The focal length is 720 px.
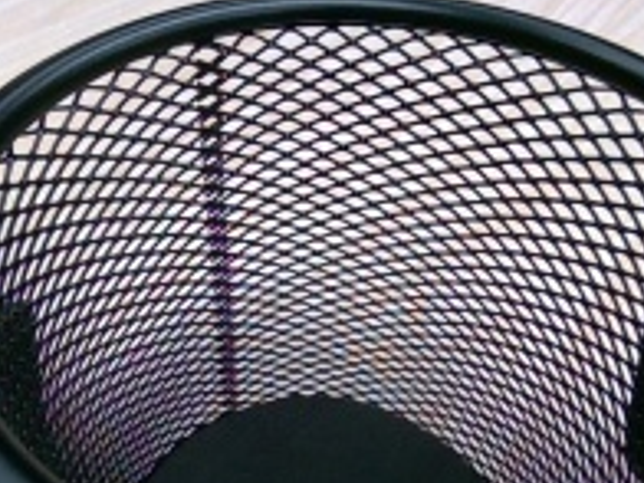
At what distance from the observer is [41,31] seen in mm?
323

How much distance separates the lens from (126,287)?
0.117 m

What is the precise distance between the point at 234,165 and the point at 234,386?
0.180ft

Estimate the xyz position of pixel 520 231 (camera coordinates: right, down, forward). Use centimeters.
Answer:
(3.4, -0.2, 12.4)

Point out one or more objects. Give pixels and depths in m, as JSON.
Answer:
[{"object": "cup", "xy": [382, 340], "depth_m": 0.151}]

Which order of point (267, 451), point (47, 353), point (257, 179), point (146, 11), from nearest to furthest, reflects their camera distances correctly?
point (47, 353) → point (257, 179) → point (267, 451) → point (146, 11)

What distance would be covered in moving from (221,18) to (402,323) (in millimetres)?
72

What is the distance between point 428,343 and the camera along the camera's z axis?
147 mm

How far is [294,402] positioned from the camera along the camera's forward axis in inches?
6.35

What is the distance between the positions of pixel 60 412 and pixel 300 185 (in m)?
0.057

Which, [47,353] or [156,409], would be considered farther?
[156,409]

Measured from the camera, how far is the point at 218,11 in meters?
0.106

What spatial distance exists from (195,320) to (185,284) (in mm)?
10

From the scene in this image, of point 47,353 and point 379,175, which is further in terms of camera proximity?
point 379,175

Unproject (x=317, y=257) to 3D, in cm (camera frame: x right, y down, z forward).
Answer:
(-0.1, 0.3, 14.1)

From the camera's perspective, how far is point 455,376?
5.77 inches

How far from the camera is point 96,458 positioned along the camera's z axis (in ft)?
0.391

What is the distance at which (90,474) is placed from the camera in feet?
0.380
